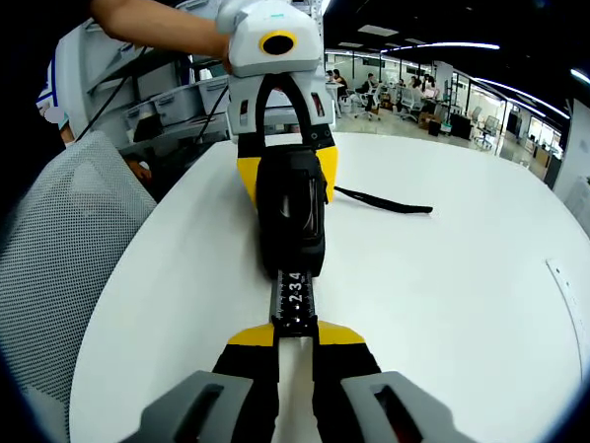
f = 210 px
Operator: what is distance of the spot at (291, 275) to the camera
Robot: about 14.3 centimeters
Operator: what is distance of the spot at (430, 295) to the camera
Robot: about 13.7 centimeters
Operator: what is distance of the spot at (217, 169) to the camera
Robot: about 34.2 centimeters
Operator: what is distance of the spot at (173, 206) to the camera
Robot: about 26.0 centimeters
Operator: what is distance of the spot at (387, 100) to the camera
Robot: about 429.1 centimeters
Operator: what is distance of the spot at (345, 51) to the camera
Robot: about 414.0 centimeters
